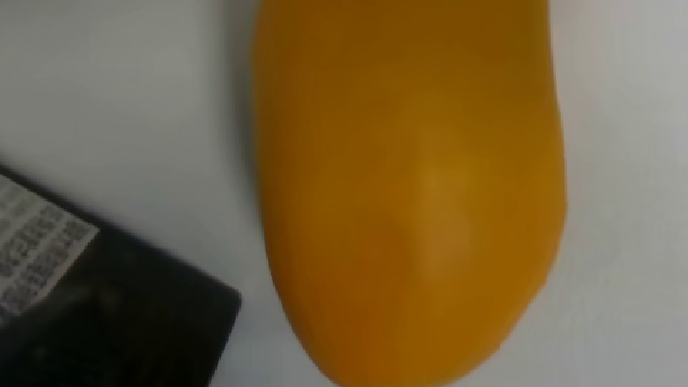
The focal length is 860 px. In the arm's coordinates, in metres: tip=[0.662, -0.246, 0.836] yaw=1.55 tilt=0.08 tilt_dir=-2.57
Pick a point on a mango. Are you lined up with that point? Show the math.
Mango: pixel (413, 120)
Where the gripper would land: (486, 219)
Gap right in the picture: about -0.013 m
Gap up in the picture: about 0.021 m
Picture right, in the arm's axes = (cos(yaw), sin(yaw)) = (cos(1.55), sin(1.55)) = (0.021, 1.000)
Picture up, in the arm's axes = (-sin(yaw), cos(yaw)) = (-1.000, 0.021)
Move = gap right * picture right + gap up * picture up = -0.013 * (0.021, 1.000) + 0.021 * (-1.000, 0.021) = (-0.021, -0.013) m
Goal = tip + move = (0.662, -0.246) + (-0.021, -0.013) = (0.641, -0.259) m
Length of the move = sqrt((-0.021)^2 + (-0.013)^2) = 0.025 m
Lined up (within 0.02 m)? 0.025 >= 0.02, so no
